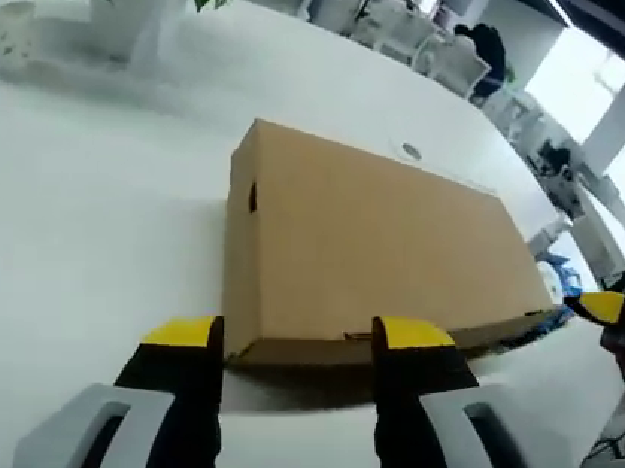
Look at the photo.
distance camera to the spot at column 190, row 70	379 millimeters.
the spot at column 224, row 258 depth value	245 millimeters.
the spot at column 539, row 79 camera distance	4042 millimeters.
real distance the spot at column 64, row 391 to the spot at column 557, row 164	5171 millimeters.
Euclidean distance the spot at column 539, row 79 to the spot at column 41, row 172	6302 millimeters.
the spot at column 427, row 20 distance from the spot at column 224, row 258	2973 millimeters.
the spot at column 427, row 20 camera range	2234 millimeters.
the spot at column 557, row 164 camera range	3546 millimeters.
